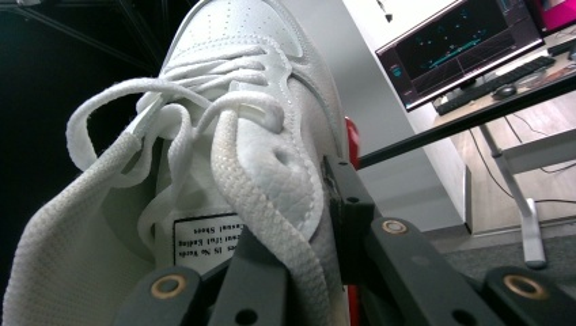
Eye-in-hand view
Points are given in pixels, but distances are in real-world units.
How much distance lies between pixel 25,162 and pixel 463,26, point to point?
6 ft

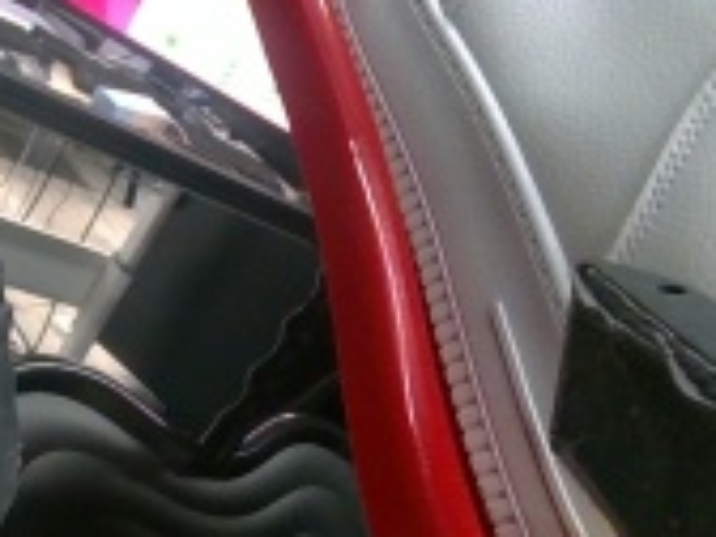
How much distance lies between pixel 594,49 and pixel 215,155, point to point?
5 ft

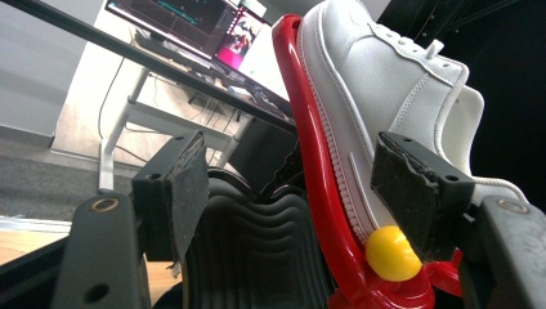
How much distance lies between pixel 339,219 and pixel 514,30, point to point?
5 ft

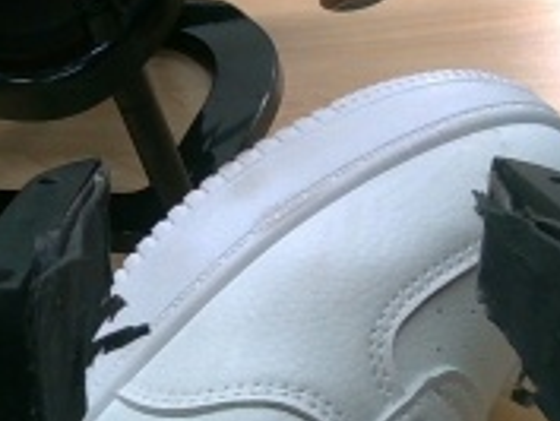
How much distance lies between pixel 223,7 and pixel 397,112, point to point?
1 ft

